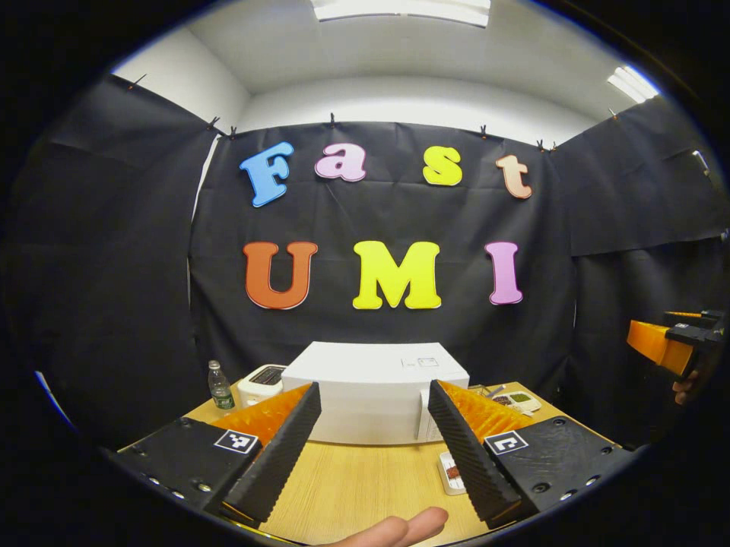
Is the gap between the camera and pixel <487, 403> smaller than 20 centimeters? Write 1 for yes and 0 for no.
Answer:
1
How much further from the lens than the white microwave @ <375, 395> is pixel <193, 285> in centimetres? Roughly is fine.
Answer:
40
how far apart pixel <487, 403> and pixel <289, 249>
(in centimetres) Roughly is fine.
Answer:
89
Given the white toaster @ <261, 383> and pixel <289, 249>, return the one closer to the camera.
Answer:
white toaster @ <261, 383>
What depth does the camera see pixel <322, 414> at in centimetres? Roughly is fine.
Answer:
42
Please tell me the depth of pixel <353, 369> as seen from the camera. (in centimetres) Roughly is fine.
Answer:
48
